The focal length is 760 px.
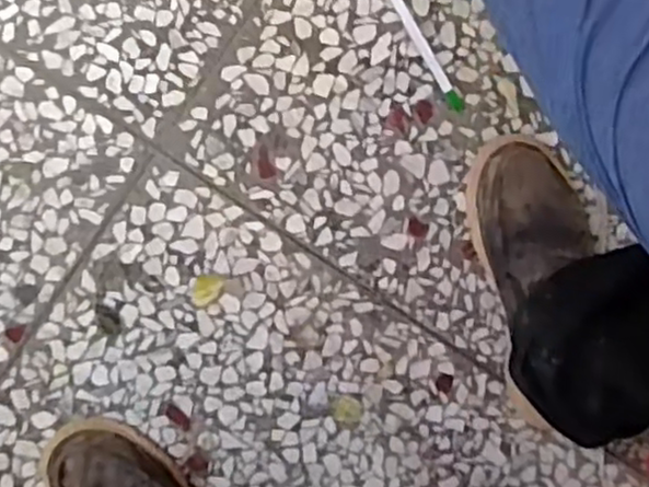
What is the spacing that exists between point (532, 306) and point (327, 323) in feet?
0.608

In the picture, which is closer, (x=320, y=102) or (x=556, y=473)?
(x=320, y=102)

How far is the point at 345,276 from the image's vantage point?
70.7 cm

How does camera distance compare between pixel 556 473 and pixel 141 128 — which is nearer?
pixel 141 128

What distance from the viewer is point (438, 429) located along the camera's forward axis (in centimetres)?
74.2

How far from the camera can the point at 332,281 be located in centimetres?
70.7

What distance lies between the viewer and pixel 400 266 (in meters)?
0.711

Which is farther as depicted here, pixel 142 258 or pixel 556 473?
pixel 556 473

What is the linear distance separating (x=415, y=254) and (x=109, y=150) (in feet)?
0.958

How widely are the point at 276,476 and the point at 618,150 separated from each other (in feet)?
1.805

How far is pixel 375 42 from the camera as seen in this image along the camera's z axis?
2.192 ft

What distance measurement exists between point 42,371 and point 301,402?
23.5 cm

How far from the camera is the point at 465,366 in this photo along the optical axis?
733mm

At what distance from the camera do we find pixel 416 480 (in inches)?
29.45

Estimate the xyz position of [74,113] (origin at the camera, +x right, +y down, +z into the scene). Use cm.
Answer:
(-21.9, -11.5, 65.4)

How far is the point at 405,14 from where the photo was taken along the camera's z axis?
664mm

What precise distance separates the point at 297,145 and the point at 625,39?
0.438 meters

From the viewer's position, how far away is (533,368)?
61.7cm

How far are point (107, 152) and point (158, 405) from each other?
0.768ft

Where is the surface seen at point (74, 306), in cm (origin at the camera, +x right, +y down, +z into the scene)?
(-22.3, 5.5, 68.5)

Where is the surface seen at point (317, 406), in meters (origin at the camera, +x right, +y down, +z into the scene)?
(-0.006, 0.148, 0.728)
